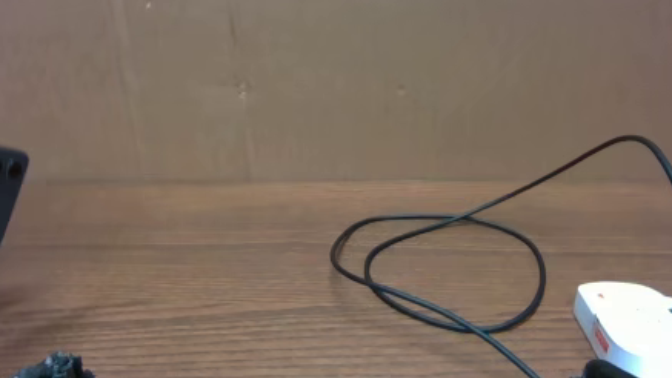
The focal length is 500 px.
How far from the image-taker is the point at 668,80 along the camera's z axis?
0.541 m

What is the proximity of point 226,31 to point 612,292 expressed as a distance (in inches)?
18.34

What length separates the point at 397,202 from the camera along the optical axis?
56.8 centimetres

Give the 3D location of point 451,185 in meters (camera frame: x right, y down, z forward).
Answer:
(0.139, -0.004, 0.600)

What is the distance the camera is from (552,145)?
584 millimetres

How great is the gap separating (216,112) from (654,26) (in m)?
0.496

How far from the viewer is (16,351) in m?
0.371

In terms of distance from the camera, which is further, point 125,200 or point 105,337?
point 125,200

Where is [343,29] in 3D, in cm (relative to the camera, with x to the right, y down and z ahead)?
(0.9, -17.7, 55.9)

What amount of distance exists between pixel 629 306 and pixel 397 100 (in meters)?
0.344

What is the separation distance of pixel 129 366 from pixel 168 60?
374 mm

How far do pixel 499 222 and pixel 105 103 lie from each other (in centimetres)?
49.1

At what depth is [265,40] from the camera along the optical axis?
0.574m

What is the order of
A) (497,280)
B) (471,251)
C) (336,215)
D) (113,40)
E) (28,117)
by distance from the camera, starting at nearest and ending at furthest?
(497,280), (471,251), (336,215), (113,40), (28,117)

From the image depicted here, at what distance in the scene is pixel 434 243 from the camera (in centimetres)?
48.2

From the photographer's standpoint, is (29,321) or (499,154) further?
(499,154)

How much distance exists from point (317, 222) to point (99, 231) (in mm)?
238

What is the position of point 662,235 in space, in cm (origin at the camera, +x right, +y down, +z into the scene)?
(31.1, 4.5, 47.0)

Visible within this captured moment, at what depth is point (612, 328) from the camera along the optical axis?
0.290 meters

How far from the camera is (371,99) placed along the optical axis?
58.7 centimetres

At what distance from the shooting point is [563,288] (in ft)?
1.323

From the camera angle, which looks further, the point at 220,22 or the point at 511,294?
the point at 220,22

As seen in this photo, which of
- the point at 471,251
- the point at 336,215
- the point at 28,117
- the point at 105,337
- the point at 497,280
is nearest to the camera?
the point at 105,337
